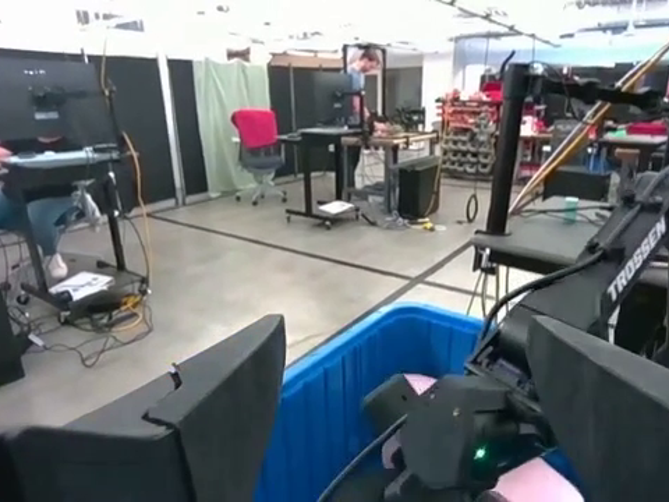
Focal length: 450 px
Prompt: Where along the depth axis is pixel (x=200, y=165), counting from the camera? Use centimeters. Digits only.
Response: 570.8

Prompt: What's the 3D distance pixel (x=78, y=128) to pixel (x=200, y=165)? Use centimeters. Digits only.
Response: 287.2

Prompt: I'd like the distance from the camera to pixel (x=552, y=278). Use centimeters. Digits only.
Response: 37.5

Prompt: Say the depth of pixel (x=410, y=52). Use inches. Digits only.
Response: 216.6

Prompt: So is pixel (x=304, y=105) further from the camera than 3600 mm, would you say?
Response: Yep

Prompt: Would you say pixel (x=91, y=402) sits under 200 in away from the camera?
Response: Yep

